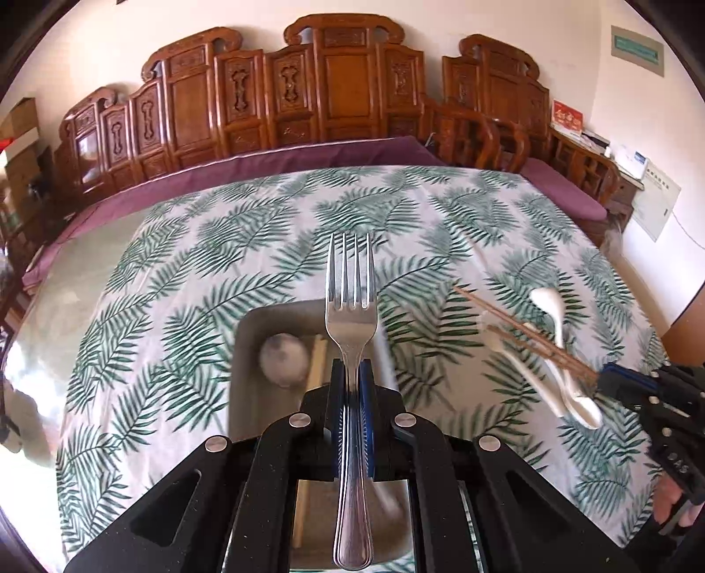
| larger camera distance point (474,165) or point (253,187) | point (474,165) |
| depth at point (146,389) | 22.4 cm |
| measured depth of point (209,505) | 4.4 cm |
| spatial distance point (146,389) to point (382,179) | 53.7 cm |
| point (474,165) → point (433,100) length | 49.2 cm |
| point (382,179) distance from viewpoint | 51.5 cm |
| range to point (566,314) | 29.2 cm |
